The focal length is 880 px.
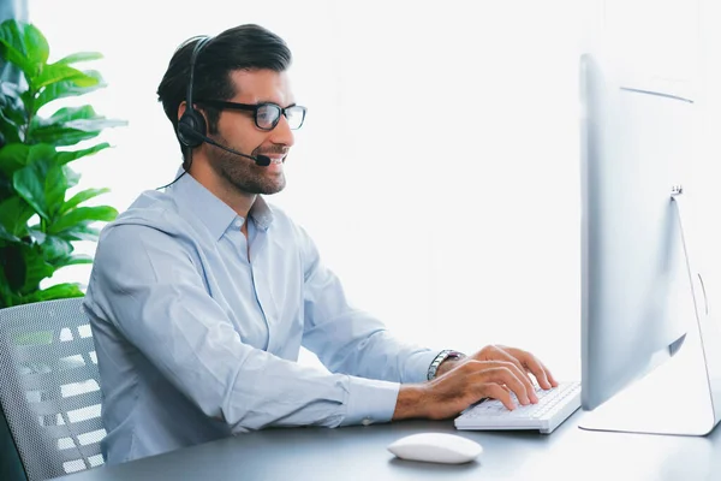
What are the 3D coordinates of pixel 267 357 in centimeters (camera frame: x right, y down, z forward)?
(-15, 19, 139)

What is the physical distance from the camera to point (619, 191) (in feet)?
3.40

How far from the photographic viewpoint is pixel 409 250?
3.58 meters

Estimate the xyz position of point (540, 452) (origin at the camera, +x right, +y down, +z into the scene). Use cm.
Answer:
(24, 28, 115)

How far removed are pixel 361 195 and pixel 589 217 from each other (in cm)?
276

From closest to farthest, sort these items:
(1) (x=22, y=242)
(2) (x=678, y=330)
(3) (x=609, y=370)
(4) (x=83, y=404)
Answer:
(3) (x=609, y=370), (2) (x=678, y=330), (4) (x=83, y=404), (1) (x=22, y=242)

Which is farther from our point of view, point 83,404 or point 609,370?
point 83,404

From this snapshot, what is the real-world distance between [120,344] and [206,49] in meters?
0.61

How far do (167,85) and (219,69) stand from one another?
5.7 inches

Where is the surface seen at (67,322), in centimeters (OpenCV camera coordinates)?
(-55, 16, 165)

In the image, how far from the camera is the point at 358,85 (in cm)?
372

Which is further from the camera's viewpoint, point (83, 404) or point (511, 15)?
point (511, 15)

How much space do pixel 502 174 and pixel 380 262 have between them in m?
0.69

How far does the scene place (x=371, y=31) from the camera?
12.1 feet

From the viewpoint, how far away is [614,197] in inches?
40.3

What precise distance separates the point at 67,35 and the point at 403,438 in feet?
9.87

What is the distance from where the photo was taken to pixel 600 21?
117 inches

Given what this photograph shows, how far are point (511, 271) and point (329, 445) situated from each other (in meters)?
2.12

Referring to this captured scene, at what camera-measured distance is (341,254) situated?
378 cm

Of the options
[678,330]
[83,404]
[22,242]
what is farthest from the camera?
[22,242]

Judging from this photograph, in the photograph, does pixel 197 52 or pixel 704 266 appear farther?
pixel 197 52

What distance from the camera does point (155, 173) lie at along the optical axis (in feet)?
12.4

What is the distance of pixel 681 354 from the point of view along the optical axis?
64.5 inches
